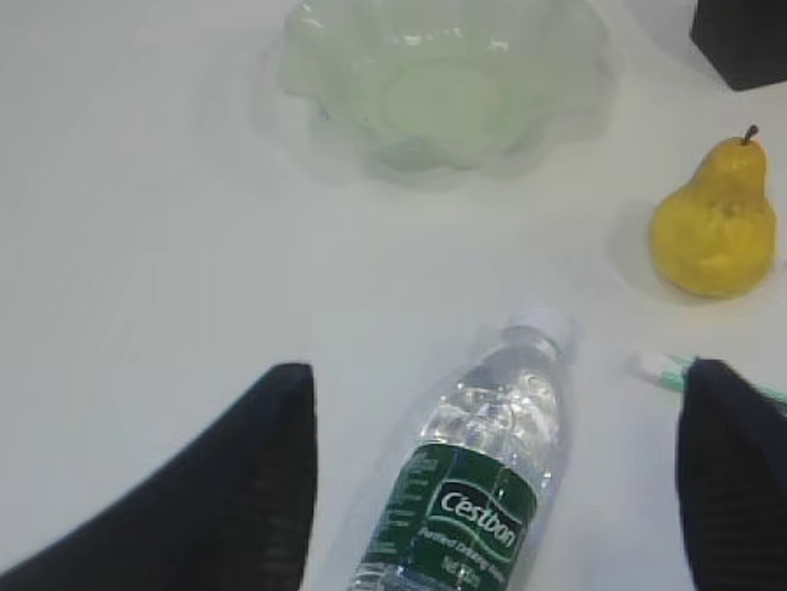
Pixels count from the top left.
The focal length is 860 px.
When passing the bottle near (477,477) over to the pear near (712,234), does the object travel rightward in the photo?
Answer: yes
If the image is given a quarter turn clockwise, would the pear near (712,234) end up above or below the bottle near (477,477)?
Answer: below
